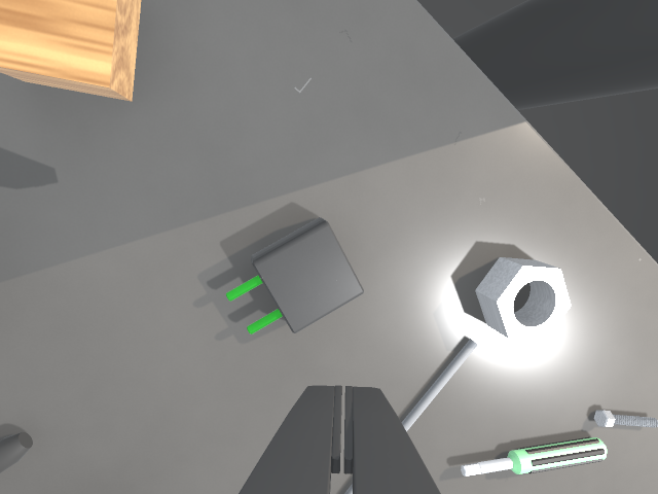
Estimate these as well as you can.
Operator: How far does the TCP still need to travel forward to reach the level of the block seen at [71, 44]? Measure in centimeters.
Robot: Roughly 5.4 cm
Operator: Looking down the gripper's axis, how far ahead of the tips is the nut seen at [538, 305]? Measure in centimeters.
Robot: Roughly 12.5 cm
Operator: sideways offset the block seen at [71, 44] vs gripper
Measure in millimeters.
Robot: Left: 90 mm
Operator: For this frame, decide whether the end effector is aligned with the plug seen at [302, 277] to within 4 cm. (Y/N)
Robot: Y
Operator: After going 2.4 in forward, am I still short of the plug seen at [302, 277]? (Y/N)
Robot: Y
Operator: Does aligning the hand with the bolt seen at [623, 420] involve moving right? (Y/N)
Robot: Y
